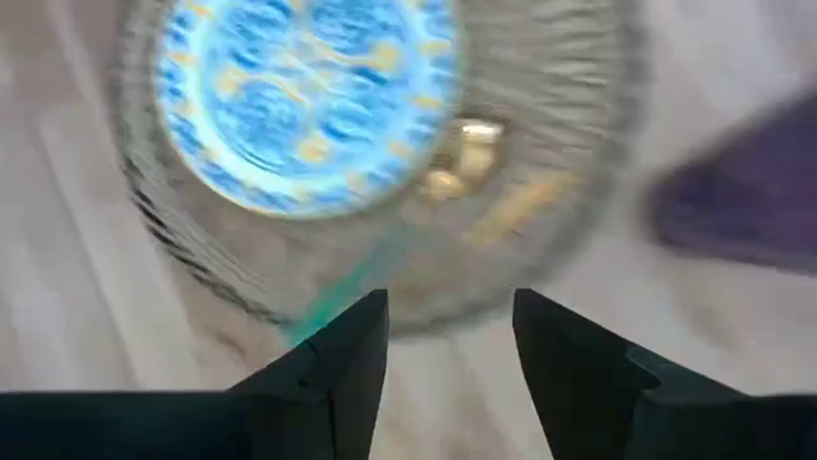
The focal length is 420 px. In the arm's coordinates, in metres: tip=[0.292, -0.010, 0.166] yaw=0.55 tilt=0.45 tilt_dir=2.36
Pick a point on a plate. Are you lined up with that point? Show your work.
Plate: pixel (308, 87)
Spot straight below the gripper: (458, 280)
Error right in the picture ≈ -0.100 m
Error up in the picture ≈ 0.129 m
Picture right, in the arm's axes = (cos(yaw), sin(yaw)) = (cos(0.55), sin(0.55)) = (0.853, 0.523)
Picture up, in the arm's axes = (-sin(yaw), cos(yaw)) = (-0.523, 0.853)
Move = error right * picture right + error up * picture up = -0.100 * (0.853, 0.523) + 0.129 * (-0.523, 0.853) = (-0.153, 0.058) m
Goal = tip + move = (0.292, -0.010) + (-0.153, 0.058) = (0.139, 0.048) m
Length of the move = sqrt((-0.153)^2 + 0.058^2) = 0.164 m
Lined up (within 0.02 m)? 0.164 >= 0.02, so no
